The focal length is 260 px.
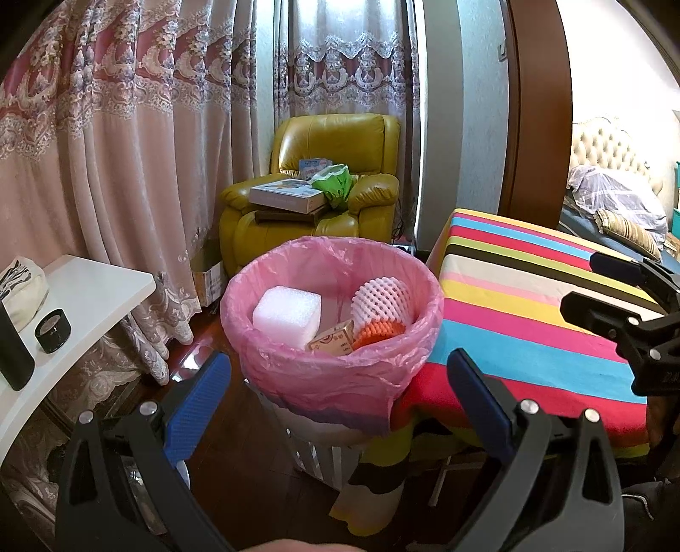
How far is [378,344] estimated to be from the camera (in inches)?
7.96

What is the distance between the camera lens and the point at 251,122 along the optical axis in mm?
1351

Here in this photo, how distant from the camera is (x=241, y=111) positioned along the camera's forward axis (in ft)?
4.132

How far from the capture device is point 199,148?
1059 mm

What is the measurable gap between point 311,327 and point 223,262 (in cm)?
116.4

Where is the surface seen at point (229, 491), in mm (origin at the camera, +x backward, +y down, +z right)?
(-584, 690, -359)

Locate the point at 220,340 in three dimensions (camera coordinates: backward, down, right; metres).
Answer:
(-1.165, 0.298, -0.585)

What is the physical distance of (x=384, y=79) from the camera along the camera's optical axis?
1442 millimetres

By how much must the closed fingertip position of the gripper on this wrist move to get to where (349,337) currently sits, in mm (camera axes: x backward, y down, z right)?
(-163, 31, 12)

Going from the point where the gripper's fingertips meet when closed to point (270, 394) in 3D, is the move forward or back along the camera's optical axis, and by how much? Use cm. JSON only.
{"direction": "forward", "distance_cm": 8.1}

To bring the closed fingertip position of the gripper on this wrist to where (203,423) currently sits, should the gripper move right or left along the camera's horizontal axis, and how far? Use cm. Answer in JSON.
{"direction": "left", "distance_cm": 5.1}

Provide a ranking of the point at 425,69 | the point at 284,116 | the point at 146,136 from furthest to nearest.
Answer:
the point at 284,116 > the point at 425,69 > the point at 146,136

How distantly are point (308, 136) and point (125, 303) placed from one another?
1.572 metres

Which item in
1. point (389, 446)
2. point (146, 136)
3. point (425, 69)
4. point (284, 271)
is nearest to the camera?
point (389, 446)

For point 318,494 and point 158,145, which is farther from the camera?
point 158,145

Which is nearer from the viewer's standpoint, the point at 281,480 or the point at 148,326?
the point at 281,480

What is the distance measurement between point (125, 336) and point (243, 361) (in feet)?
2.969

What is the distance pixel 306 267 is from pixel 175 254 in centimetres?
95.5

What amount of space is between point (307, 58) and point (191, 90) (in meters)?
1.070

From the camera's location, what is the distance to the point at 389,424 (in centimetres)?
21.5

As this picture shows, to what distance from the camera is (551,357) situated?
0.684 ft

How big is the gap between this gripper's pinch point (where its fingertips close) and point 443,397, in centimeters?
13.0

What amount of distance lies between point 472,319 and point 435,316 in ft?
0.244

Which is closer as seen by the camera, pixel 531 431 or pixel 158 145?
pixel 531 431

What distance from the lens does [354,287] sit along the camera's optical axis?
1.288 ft

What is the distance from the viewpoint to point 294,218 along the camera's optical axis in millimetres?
1123

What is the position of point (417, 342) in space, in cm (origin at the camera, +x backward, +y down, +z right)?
(-21.5, 5.4, 6.7)
